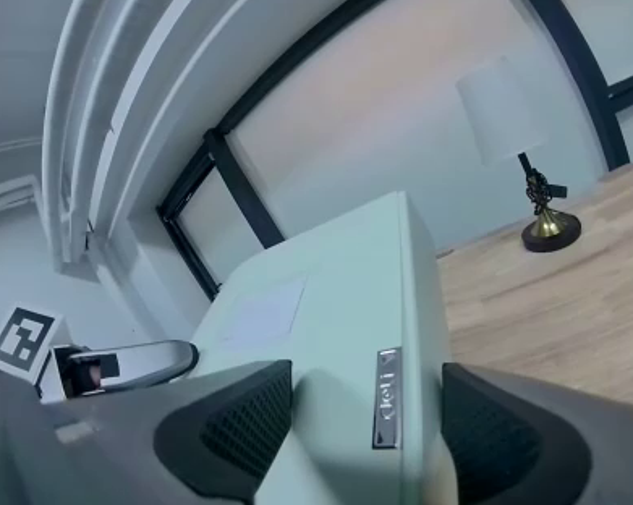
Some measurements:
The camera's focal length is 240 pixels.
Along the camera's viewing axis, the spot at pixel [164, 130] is 1.113 m out.
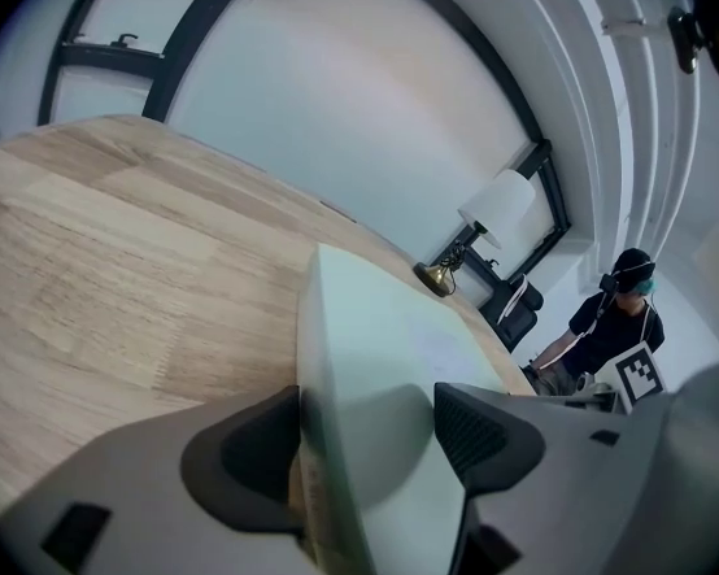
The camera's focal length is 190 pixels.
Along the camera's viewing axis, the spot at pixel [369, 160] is 0.776 m out.
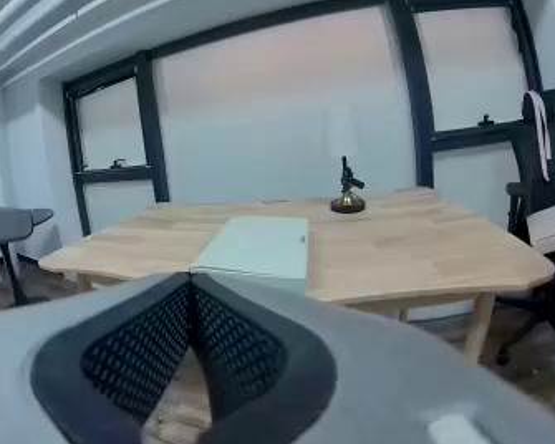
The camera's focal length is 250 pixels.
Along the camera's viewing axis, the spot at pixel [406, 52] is 1.153 m out.
